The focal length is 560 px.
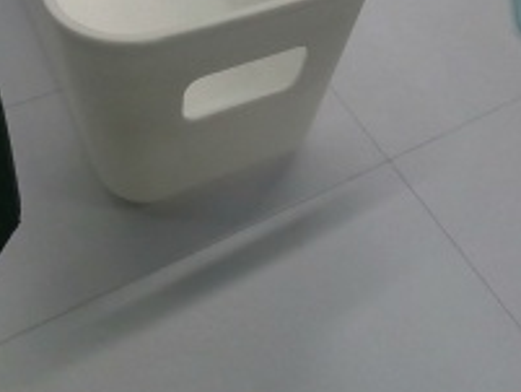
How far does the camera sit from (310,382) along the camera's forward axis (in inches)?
7.43

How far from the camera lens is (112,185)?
0.650ft

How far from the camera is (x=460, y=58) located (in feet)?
0.89

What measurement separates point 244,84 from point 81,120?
91mm

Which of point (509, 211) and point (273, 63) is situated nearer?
point (509, 211)

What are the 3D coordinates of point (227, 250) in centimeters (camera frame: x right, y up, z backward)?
(-1.3, -2.0, -20.8)

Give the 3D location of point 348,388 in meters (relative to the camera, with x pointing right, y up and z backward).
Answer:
(0.029, -0.063, -0.189)

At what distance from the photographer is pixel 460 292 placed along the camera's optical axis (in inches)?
8.31

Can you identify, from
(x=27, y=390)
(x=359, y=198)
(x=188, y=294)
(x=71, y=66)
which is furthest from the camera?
(x=359, y=198)

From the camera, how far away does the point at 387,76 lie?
0.855 feet

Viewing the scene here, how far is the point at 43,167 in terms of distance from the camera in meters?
0.22

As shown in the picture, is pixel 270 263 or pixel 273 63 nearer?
pixel 270 263

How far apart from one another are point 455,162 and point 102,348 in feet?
0.52

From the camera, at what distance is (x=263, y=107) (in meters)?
0.18

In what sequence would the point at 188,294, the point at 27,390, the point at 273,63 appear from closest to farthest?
the point at 27,390
the point at 188,294
the point at 273,63

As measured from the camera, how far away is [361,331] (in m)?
0.20

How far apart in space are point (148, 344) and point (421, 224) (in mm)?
112

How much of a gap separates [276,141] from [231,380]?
85 mm

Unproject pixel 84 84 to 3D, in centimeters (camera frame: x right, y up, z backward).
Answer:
(-4.7, 3.0, -14.8)

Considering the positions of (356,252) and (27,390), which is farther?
(356,252)

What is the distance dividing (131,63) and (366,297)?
121mm

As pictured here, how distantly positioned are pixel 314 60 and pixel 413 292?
0.09 m

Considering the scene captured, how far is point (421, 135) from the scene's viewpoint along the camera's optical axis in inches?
9.64
